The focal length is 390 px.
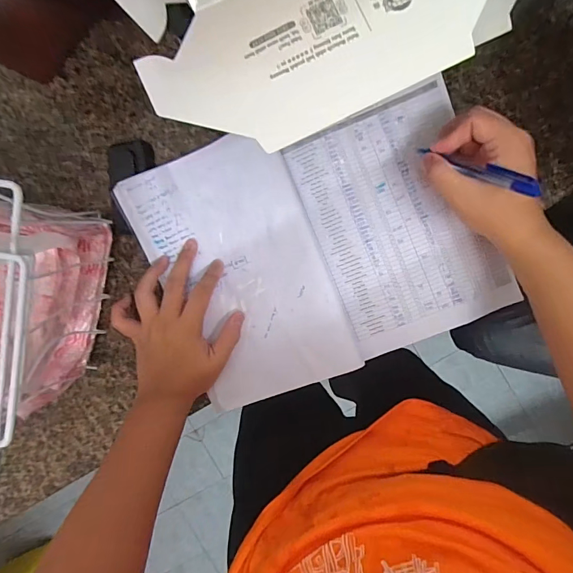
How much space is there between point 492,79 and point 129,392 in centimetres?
56.4

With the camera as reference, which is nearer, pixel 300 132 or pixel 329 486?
pixel 300 132

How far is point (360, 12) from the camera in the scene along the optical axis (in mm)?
282

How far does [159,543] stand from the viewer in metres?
1.550

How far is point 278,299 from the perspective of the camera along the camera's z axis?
1.495ft

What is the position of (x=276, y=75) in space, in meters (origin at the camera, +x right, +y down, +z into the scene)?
(-0.007, -0.155, 0.286)

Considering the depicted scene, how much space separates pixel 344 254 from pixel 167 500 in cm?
144.4

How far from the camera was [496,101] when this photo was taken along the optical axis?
1.410 ft

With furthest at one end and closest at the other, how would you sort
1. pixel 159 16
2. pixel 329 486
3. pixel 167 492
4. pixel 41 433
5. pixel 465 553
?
pixel 167 492 → pixel 41 433 → pixel 329 486 → pixel 159 16 → pixel 465 553

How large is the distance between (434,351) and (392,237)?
1016mm

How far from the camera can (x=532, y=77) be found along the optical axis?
16.73 inches

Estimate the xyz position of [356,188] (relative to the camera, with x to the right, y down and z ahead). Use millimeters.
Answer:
(79, -111, 440)

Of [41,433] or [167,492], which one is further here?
[167,492]

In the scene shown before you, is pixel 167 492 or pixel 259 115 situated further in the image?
pixel 167 492

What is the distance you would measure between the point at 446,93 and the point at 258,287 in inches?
11.69

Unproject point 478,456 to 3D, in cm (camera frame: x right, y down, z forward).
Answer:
(24.9, 22.0, 51.1)

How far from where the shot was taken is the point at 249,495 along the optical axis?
0.584 m

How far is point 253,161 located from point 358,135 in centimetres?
12.1

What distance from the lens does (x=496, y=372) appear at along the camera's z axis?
4.209 feet

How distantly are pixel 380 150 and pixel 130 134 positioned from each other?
0.295 metres

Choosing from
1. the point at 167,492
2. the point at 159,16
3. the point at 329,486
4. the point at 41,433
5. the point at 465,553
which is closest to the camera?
the point at 465,553

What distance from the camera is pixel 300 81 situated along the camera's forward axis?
11.25 inches

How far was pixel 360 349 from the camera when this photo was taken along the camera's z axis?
0.451 m
